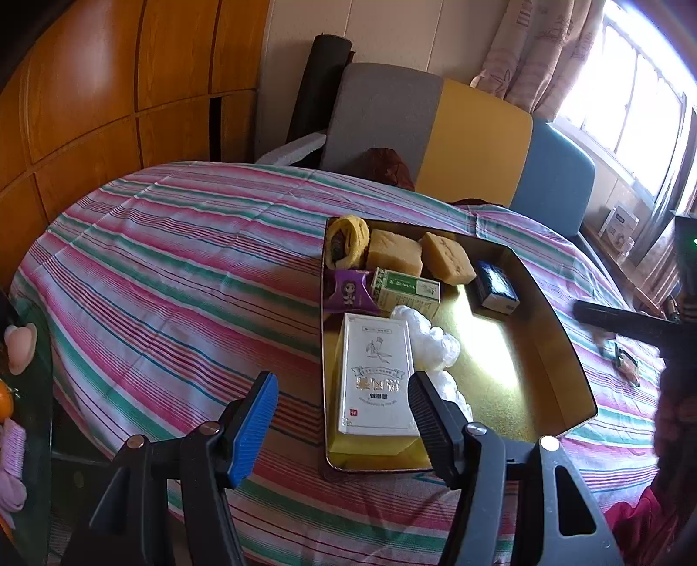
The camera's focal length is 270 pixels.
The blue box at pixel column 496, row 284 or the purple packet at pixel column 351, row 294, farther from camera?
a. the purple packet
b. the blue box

b

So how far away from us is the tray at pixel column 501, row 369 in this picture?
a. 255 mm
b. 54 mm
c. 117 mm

a

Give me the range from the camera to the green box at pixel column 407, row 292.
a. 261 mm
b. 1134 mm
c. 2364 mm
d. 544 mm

a

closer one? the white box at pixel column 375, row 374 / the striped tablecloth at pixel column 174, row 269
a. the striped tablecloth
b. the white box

b

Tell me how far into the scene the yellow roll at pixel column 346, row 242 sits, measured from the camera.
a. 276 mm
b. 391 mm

a

